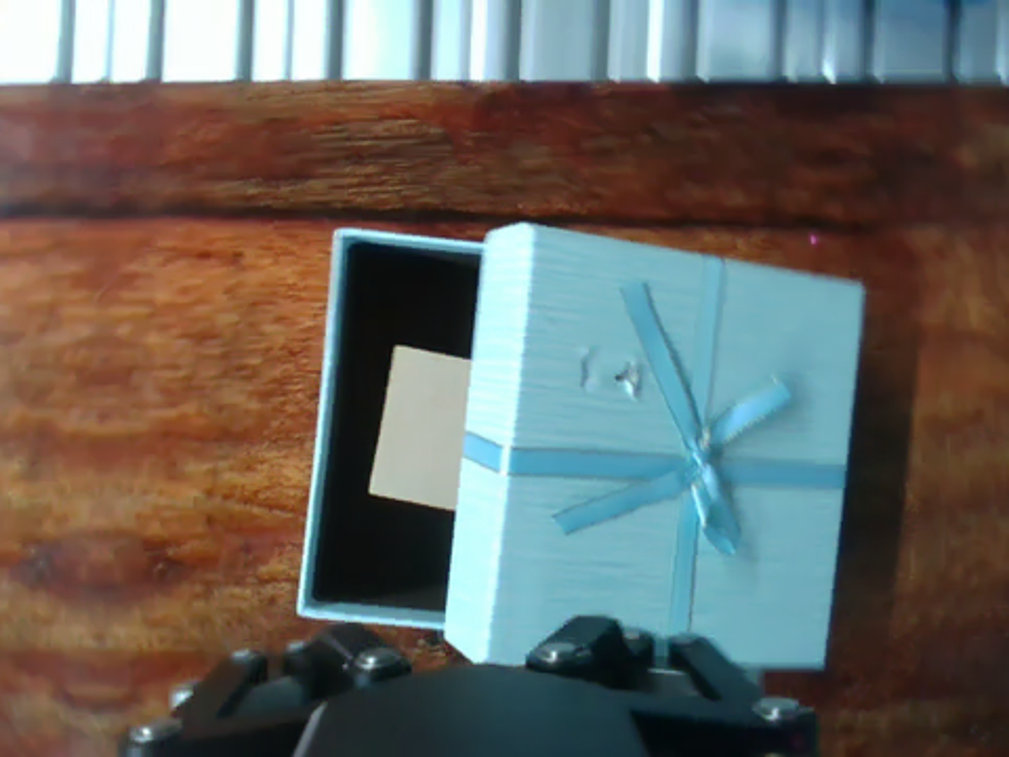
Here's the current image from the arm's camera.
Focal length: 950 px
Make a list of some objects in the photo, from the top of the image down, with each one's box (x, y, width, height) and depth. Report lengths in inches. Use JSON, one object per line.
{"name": "open blue gift box", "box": [298, 225, 566, 444], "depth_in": 13.5}
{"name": "light blue box lid", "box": [444, 225, 420, 444], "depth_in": 12.9}
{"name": "beige paper card", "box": [370, 345, 101, 166], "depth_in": 14.2}

